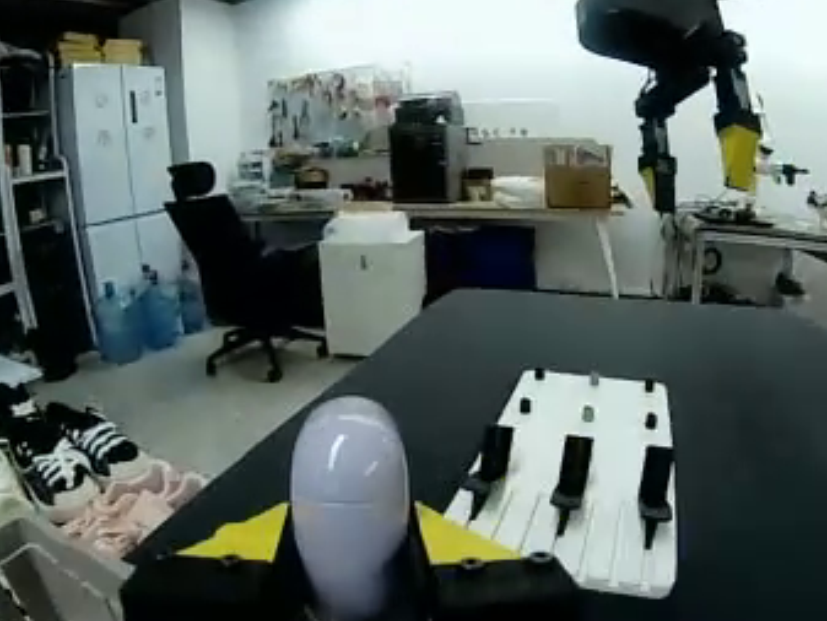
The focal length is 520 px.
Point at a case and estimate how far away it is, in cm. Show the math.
Location: (349, 494)
Opposite edges: (290, 515), (411, 515)
Span in the image = 411 - 290 = 121 px
Physical span ~ 2.3 cm
Depth = focal length * physical span / span in the image = 520 * 2.3 / 121 = 9.9 cm
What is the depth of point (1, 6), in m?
2.445
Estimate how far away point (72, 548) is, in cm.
20.5
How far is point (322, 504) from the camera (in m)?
0.090
